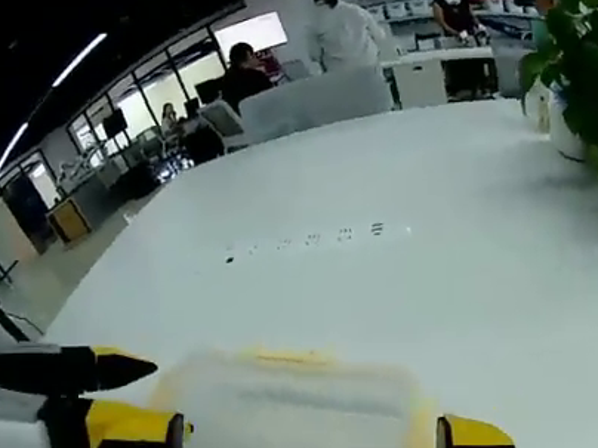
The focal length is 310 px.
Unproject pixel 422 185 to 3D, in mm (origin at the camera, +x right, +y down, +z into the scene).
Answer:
(183, -62, 440)

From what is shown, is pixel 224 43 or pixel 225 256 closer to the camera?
pixel 225 256

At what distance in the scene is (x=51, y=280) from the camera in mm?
3368

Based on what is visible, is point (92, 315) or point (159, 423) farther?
point (92, 315)

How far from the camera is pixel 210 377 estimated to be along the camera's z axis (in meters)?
0.27

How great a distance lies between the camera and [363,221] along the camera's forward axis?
16.19 inches

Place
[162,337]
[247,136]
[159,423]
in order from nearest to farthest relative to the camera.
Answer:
[159,423] < [162,337] < [247,136]

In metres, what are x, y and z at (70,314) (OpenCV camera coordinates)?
(-0.498, 0.173, 0.521)

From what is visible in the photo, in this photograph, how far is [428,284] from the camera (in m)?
0.28

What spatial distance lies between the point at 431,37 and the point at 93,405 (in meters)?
5.08

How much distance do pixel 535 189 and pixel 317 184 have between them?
36.6cm

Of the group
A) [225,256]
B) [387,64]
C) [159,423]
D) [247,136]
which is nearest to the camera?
[159,423]

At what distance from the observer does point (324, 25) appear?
1842mm

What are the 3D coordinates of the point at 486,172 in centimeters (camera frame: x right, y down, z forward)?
(28.5, -9.0, 41.6)

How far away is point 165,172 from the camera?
191.96 inches

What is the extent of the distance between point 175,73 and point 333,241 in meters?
5.96

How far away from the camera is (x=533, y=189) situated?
0.34 meters

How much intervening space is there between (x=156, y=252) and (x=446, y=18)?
3972 millimetres

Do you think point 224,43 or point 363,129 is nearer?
point 363,129

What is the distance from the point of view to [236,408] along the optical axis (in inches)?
9.20

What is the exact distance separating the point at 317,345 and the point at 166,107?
507.6 cm

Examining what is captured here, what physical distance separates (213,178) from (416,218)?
2.078ft

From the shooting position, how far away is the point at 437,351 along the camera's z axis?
8.54 inches
